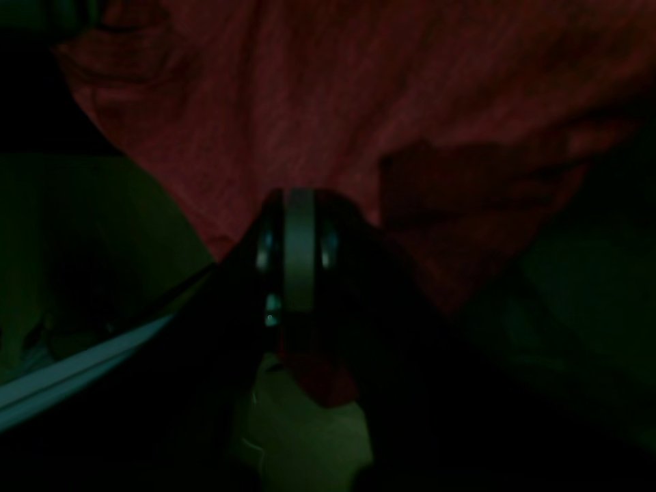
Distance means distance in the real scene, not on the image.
> Distance of the spot at pixel column 591, row 59 relative to the spot at pixel column 335, row 162? A rough figure will do.
Straight line: 3 inches.
> Distance of the spot at pixel column 185, row 136 relative to the spot at pixel column 565, row 46? A rough figure will do.
Straight line: 6 inches.
> Distance of the spot at pixel column 145, row 31 relative to the spot at pixel column 461, row 190? A rough figure will do.
Straight line: 7 inches.
> camera to the spot at pixel column 145, row 31 distance pls
A rough figure will do.
7 inches from the camera.
